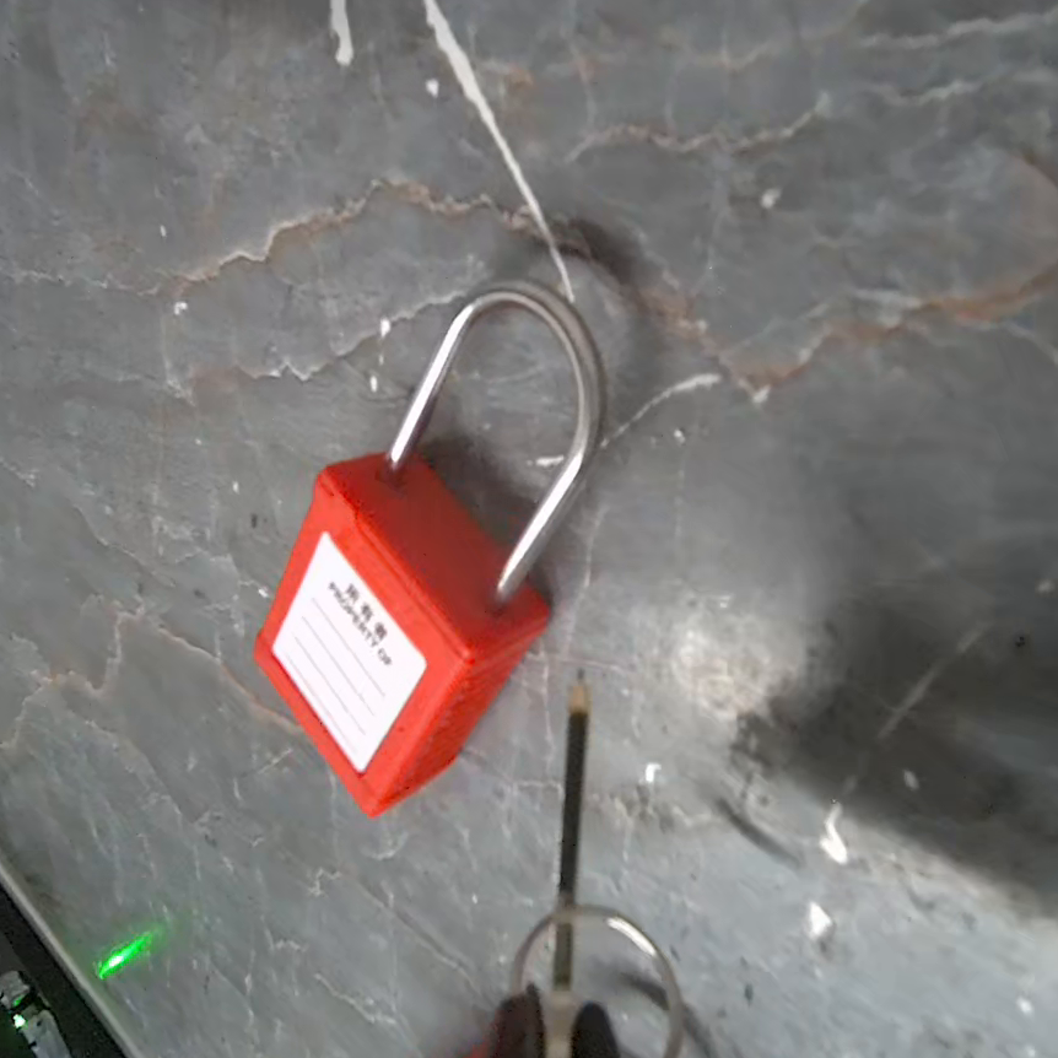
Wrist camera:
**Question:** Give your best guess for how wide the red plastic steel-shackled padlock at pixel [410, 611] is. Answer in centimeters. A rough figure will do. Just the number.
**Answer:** 4

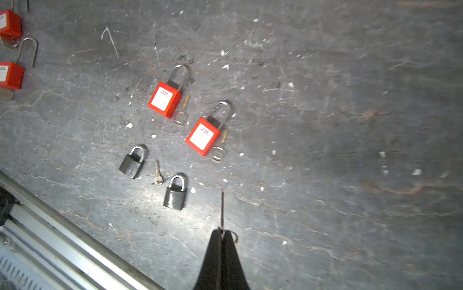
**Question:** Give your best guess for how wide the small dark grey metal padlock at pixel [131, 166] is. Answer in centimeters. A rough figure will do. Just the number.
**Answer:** 3

